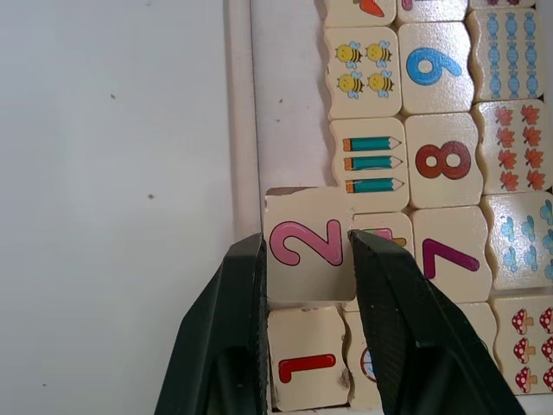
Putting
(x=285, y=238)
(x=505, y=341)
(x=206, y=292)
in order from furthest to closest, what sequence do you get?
(x=505, y=341)
(x=285, y=238)
(x=206, y=292)

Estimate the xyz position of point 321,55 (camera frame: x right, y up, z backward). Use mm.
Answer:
(17, 58, -131)

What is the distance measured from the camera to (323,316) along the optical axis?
0.123 m

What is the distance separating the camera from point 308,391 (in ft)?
0.398

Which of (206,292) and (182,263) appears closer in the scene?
(206,292)

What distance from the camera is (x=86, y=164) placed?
0.429 ft

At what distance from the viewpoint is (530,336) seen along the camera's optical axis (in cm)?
12.4

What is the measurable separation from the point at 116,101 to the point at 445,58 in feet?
0.419

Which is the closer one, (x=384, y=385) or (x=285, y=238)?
(x=384, y=385)

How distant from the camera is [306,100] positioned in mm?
131

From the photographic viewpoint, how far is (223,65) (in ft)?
0.435

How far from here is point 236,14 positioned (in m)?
0.133

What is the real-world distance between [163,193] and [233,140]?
0.110 feet

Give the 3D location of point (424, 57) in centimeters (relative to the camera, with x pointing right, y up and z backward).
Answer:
(5.6, 5.7, -12.8)

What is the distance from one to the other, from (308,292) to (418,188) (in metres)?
0.063

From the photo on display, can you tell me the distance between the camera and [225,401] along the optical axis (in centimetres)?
6.1

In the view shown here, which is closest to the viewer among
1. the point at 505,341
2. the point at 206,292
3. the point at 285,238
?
the point at 206,292

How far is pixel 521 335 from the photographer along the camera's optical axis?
12.4cm

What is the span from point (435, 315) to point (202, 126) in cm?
10.4

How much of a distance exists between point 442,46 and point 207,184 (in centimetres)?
10.4

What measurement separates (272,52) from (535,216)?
0.118 metres

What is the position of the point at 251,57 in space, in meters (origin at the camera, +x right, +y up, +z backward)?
(-0.010, 0.058, -0.132)

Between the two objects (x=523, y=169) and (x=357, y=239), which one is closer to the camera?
(x=357, y=239)
